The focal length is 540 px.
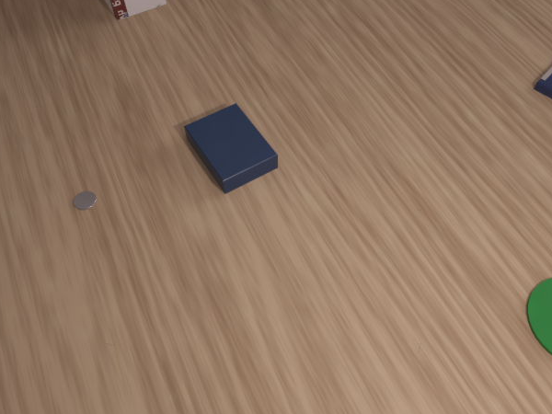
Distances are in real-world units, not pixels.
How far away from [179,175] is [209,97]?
0.388 ft

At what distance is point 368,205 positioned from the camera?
54.6 cm

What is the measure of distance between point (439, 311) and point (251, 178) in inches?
8.92

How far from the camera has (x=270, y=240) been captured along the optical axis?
20.68 inches

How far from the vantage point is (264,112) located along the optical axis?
621mm

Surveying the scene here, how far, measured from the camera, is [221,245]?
20.61 inches

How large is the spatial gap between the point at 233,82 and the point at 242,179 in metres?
0.156

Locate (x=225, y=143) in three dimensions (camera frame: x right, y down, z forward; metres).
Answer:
(-0.053, -0.066, 0.564)

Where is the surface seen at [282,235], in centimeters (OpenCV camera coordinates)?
(0.7, 2.8, 52.9)

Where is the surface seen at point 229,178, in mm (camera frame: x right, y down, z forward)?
(-47, -28, 541)

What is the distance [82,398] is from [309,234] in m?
0.248

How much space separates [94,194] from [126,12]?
0.961 feet

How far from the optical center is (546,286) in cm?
48.9

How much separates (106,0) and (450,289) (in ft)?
1.903

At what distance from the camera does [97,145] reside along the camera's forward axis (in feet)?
1.957

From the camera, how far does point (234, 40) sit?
2.273ft

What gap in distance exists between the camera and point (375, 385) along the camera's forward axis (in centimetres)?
44.6

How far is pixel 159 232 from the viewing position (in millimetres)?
533
